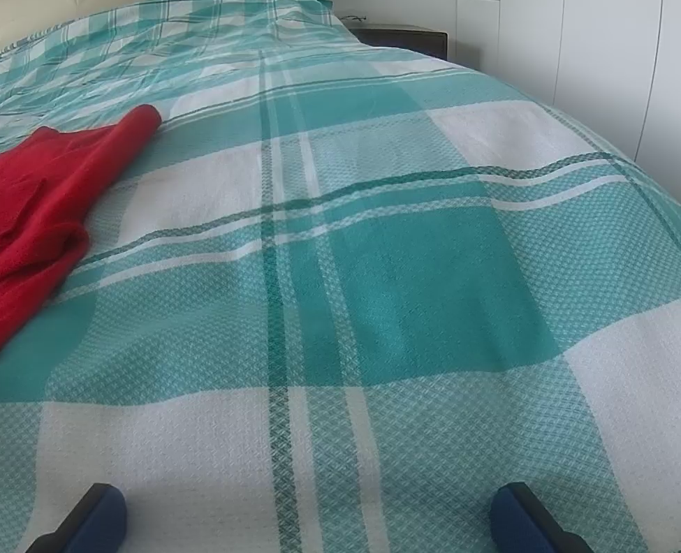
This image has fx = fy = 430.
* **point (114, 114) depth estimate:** 36.7 cm
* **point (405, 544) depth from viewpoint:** 7.8 cm
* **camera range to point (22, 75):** 104.0 cm
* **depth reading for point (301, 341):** 12.7 cm
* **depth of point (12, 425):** 9.7 cm
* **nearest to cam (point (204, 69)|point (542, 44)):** point (204, 69)
